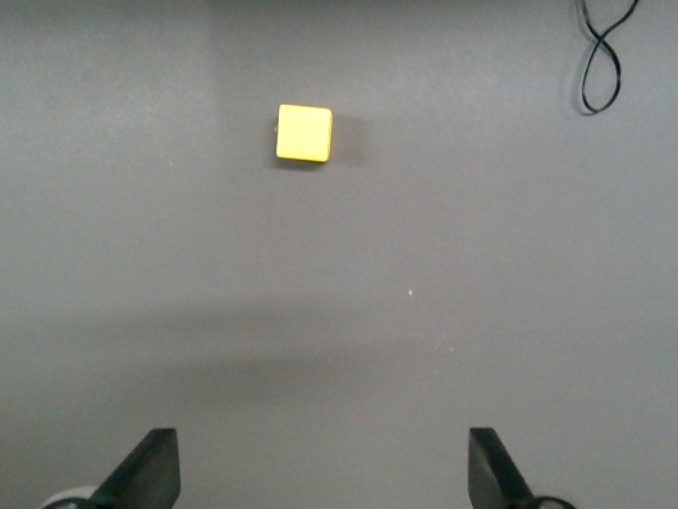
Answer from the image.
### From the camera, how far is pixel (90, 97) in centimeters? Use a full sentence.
In camera coordinates, pixel (90, 97) has a depth of 53.4 cm.

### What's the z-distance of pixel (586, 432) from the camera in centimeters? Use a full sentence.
The distance between the lens and pixel (586, 432) is 59.6 cm.

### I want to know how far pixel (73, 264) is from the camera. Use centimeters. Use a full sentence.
The range from the camera to pixel (73, 264) is 56.9 cm.

